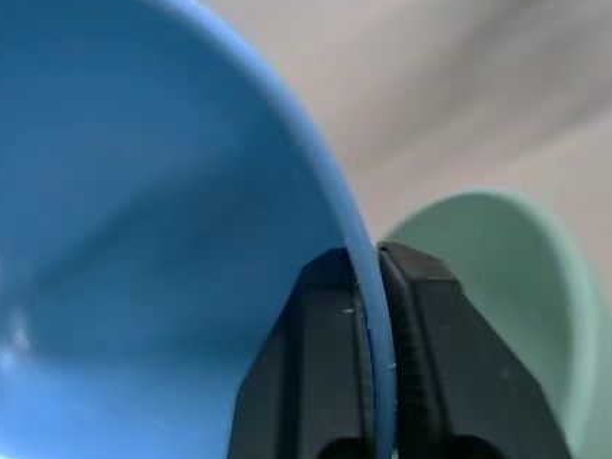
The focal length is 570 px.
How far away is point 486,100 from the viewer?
30.7 cm

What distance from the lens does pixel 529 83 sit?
0.966 ft

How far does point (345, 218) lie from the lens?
71 mm

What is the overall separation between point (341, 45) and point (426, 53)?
8.9cm

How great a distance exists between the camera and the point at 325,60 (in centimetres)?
42.5

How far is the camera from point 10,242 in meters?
0.131

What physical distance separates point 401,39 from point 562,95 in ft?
0.436

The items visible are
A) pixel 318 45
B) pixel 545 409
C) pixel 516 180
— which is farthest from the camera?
pixel 318 45

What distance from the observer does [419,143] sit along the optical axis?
322mm

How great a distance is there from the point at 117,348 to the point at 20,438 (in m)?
0.031

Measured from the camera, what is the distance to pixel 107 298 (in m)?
0.130

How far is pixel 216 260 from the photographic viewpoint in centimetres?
11.5

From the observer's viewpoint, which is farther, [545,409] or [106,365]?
[106,365]

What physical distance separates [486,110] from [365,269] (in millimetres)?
260

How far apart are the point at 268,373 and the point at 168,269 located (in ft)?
0.204

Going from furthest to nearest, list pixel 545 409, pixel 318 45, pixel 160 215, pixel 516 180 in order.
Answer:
pixel 318 45 > pixel 516 180 > pixel 160 215 > pixel 545 409

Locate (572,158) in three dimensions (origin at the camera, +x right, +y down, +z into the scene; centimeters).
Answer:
(12.5, -3.4, 26.1)

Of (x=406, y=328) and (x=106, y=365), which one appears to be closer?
(x=406, y=328)

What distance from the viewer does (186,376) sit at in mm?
125

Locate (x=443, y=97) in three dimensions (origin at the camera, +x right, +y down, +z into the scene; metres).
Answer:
(0.081, -0.077, 0.327)

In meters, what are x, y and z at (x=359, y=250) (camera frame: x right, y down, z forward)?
(0.007, 0.003, 0.071)

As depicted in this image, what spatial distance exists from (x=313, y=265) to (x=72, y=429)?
86 mm

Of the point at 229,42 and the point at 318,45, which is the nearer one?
the point at 229,42
